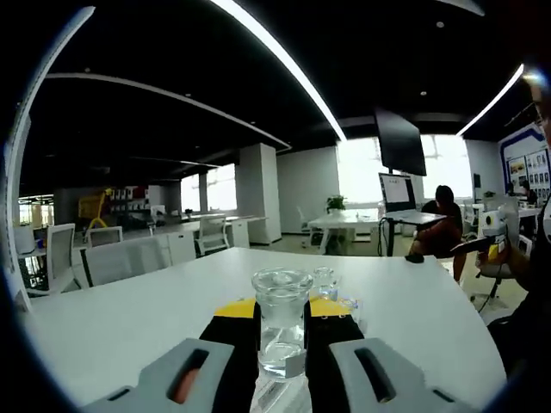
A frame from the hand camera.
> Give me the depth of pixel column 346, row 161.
475.6 centimeters
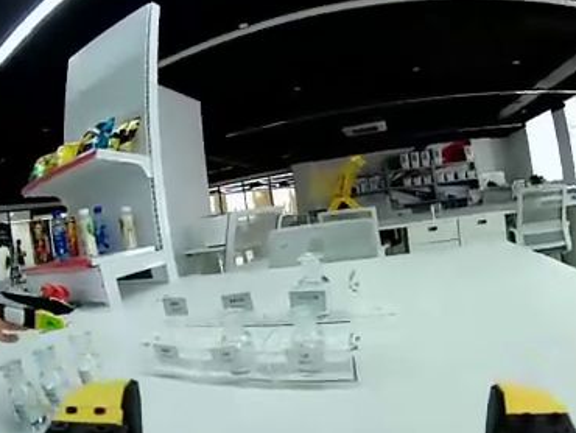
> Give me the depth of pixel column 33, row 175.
124.5 centimeters
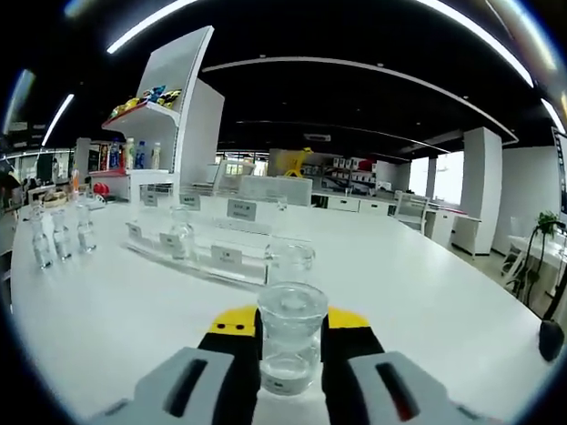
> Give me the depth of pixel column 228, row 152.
558.8 centimeters
